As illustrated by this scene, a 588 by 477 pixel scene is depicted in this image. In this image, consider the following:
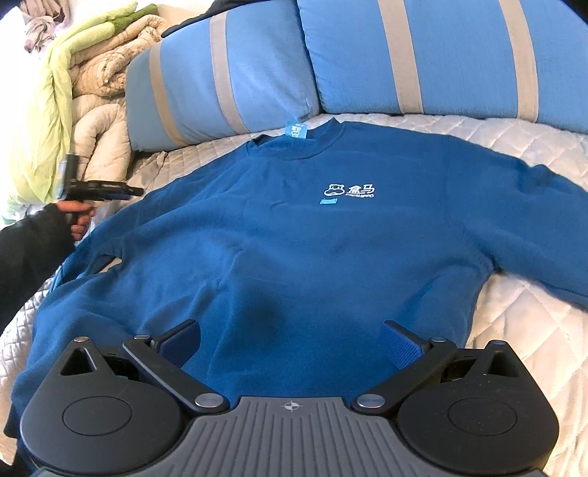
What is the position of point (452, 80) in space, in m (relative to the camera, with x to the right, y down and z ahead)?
(0.257, -0.282, 0.321)

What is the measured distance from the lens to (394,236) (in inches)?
9.29

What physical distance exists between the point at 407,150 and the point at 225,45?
446mm

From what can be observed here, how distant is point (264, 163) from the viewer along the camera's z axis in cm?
41.8

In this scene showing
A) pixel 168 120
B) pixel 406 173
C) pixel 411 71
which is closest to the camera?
pixel 406 173

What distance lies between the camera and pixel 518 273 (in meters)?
0.174

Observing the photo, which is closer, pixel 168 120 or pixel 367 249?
pixel 367 249

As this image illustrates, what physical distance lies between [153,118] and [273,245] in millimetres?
593

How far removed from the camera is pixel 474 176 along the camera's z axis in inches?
10.23

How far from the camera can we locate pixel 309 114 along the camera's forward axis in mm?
504

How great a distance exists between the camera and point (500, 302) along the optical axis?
0.573 feet

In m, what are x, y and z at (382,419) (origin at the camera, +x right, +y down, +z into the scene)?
(0.019, 0.035, 0.050)

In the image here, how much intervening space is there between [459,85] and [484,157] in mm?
161

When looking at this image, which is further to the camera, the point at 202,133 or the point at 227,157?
the point at 202,133

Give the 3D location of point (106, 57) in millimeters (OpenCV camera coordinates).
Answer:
(-565, -608, 531)

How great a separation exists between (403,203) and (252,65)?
17.14 inches

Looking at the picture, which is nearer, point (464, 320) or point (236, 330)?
point (464, 320)

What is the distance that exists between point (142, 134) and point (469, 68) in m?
0.789

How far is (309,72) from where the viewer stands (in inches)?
17.89

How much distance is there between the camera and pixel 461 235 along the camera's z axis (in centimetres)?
20.8

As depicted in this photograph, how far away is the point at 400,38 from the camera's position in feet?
1.043

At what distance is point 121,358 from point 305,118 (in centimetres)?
54.0

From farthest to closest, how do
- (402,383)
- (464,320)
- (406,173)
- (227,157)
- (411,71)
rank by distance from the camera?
(227,157) → (411,71) → (406,173) → (464,320) → (402,383)
